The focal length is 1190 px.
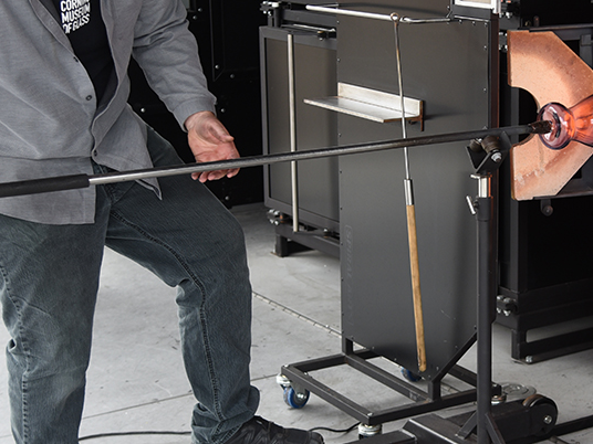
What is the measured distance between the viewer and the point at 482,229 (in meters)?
2.80

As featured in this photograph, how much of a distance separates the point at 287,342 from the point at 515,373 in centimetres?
86

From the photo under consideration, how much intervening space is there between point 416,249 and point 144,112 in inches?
115

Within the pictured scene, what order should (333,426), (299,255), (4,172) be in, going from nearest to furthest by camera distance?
(4,172), (333,426), (299,255)

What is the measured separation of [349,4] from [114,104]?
1255mm

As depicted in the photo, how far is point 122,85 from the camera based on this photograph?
2730mm

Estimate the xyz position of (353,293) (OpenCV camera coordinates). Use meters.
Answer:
(0.18, 0.22, 3.75)

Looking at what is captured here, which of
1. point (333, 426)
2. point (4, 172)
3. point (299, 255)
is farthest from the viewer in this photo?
point (299, 255)

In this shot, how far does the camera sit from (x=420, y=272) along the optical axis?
341 centimetres

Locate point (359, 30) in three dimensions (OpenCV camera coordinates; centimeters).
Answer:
(19, -59, 365)

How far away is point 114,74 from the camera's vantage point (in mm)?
2746

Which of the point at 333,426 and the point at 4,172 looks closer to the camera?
the point at 4,172

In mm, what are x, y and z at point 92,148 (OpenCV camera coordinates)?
(-443, -162, 2662)

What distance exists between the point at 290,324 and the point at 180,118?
166 centimetres

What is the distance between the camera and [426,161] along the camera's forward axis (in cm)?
335

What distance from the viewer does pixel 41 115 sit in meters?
2.56

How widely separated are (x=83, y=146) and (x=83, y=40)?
23 cm

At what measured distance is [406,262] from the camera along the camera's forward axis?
11.4ft

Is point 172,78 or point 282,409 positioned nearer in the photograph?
point 172,78

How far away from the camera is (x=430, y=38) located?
10.9ft

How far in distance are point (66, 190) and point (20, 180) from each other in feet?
0.31

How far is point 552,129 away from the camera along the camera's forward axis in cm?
292

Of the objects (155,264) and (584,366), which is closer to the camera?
(155,264)
